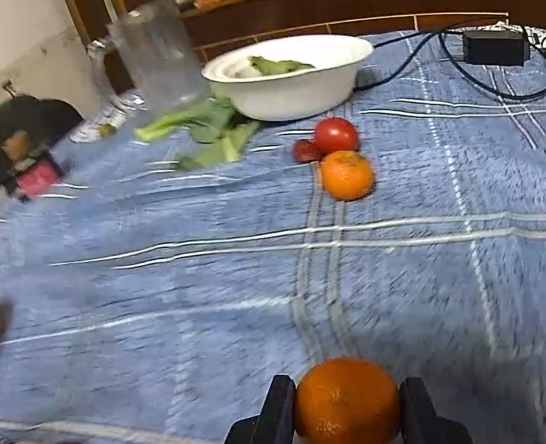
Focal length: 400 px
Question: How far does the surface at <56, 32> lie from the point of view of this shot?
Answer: 135.7 centimetres

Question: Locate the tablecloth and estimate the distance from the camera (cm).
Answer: <541, 291>, 14.5 centimetres

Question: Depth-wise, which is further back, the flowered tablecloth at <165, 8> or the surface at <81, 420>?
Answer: Not in the image

